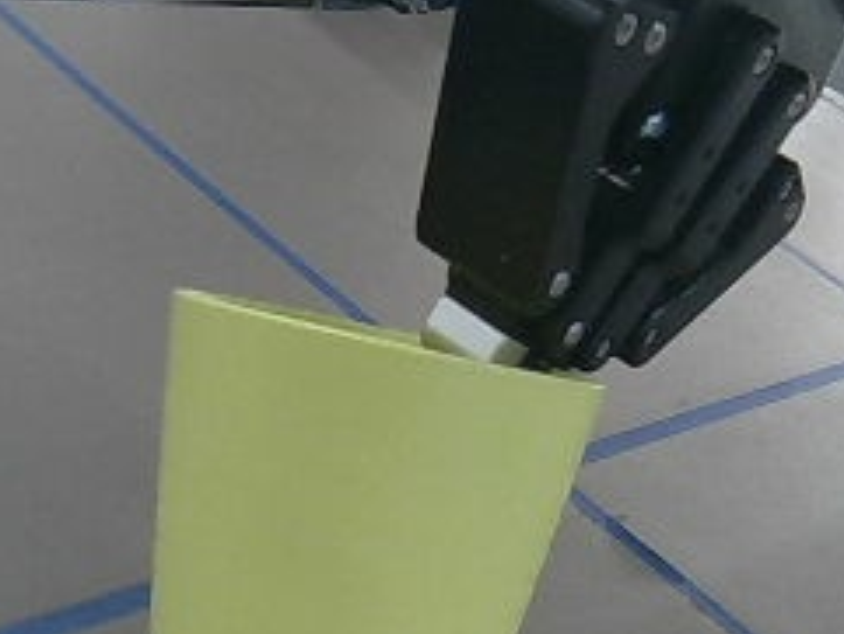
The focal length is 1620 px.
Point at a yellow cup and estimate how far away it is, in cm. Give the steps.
Position in the image: (365, 485)
Edges: (157, 531), (521, 622)
Span in pixels = √((521 − 157)² + (622 − 531)²) = 375 px
Actual span ≈ 7.1 cm
Depth = focal length × actual span ÷ span in pixels = 1620 × 7.1 ÷ 375 = 30.7 cm
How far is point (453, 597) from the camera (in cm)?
29.6
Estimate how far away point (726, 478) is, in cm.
72.6
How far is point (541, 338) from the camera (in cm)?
30.4
